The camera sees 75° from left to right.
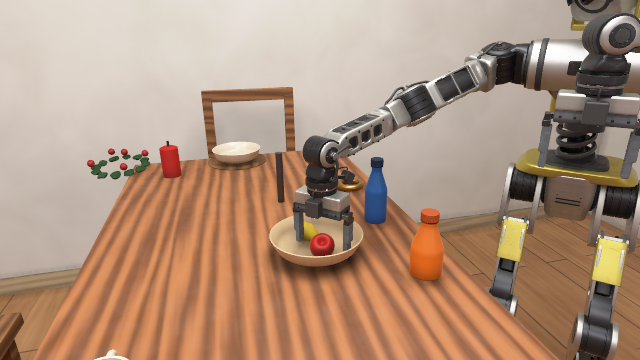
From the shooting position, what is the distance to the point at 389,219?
1098 millimetres

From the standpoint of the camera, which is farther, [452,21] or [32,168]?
[452,21]

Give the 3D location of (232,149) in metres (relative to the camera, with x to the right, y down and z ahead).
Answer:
(-0.347, -0.121, 1.644)

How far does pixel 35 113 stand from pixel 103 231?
1.122 m

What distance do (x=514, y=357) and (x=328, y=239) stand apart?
39.9 centimetres

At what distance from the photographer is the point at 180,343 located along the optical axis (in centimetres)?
68.2

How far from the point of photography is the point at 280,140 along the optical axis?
7.026ft

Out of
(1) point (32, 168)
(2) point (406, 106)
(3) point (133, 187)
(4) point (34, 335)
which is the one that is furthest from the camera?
(1) point (32, 168)

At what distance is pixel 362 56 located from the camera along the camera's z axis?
209.6 centimetres

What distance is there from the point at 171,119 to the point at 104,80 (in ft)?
1.060

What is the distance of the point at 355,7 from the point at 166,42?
900mm

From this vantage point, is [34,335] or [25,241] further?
[25,241]

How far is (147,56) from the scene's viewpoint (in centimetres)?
185.7

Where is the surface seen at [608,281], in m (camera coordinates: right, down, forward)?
(0.755, 0.266, 1.084)

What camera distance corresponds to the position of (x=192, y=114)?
1.990 metres

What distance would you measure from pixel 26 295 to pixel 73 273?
9.13 inches

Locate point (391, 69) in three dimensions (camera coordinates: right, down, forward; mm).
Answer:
(372, -575, 2157)

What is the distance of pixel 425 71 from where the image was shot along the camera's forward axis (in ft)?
7.241

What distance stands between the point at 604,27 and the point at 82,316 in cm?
97.7

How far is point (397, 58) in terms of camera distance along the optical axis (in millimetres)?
2145

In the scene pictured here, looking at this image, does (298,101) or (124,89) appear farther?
(298,101)

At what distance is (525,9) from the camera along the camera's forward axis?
7.303 feet

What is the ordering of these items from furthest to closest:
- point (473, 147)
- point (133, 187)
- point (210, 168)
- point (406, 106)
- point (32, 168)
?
point (473, 147) > point (32, 168) > point (210, 168) > point (133, 187) > point (406, 106)
